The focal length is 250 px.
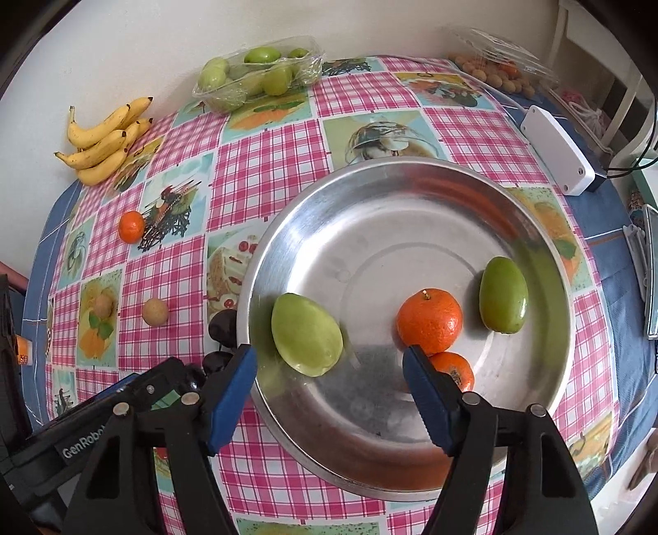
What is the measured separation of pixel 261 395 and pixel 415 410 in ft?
0.328

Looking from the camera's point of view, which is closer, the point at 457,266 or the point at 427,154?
the point at 457,266

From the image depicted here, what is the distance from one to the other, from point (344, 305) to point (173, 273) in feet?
0.535

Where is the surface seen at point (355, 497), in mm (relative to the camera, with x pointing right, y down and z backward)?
(19, 151, -130)

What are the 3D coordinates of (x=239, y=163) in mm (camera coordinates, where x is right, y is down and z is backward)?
(-95, -129, -239)

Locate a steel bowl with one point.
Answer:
(370, 205)

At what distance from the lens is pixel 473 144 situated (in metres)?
0.210

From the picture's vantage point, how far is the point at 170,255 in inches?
8.48

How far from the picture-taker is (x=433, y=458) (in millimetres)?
126

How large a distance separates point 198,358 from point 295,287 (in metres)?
0.101

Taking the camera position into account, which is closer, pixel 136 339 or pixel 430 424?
pixel 430 424

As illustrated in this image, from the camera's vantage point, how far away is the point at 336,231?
0.628 ft

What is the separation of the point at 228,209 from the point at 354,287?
143mm

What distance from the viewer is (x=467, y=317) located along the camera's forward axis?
0.530ft

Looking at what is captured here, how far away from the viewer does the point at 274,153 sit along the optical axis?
23.6cm

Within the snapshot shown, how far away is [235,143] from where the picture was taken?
25.3 cm

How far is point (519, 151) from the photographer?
0.201 m

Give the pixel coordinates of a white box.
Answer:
(557, 153)

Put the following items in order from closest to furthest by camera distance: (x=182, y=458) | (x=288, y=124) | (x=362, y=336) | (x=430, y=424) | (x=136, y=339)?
(x=182, y=458)
(x=430, y=424)
(x=362, y=336)
(x=136, y=339)
(x=288, y=124)
